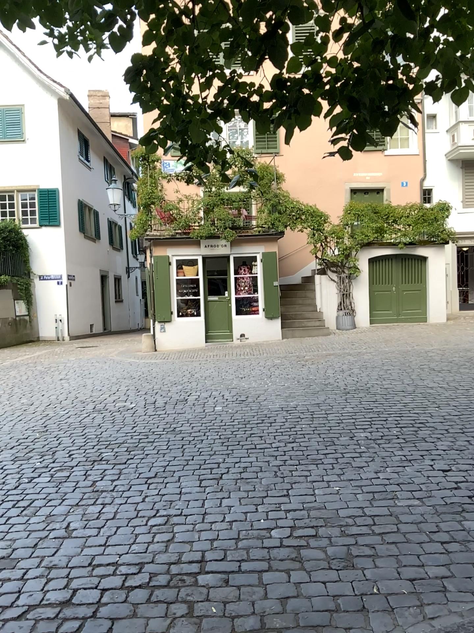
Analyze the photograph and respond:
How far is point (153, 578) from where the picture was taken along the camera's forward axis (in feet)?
9.34

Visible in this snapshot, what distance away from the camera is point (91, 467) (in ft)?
15.4

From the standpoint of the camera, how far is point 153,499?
390 centimetres

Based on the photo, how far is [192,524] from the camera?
11.4 feet

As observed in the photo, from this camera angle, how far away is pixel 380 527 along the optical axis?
10.9ft

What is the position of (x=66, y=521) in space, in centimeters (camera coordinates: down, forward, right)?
(142, 361, -117)

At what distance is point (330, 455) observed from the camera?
460 centimetres

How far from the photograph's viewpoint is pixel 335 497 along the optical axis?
3785 millimetres

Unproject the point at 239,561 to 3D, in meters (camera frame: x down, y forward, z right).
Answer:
(1.40, 3.00, 0.01)

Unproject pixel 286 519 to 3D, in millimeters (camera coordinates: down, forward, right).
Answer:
(1355, 3490, 321)

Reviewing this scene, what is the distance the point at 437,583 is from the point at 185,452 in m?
2.72

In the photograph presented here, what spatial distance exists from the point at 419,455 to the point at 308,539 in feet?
5.47

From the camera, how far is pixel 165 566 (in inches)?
117

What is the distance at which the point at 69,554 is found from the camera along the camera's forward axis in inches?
124
